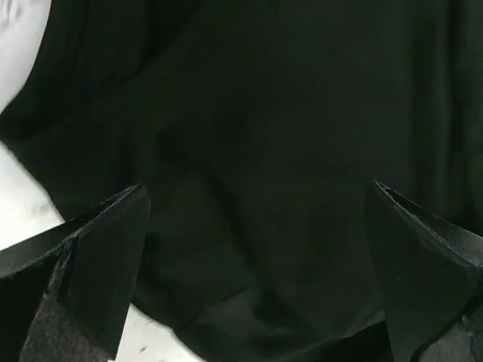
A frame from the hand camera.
Left or right: where is the black t-shirt at x=315, y=78 relative to the jaws?
A. left
B. right
B.
From the camera, how far is the black t-shirt at x=315, y=78?
A. 0.334 m
B. 0.208 m
B.
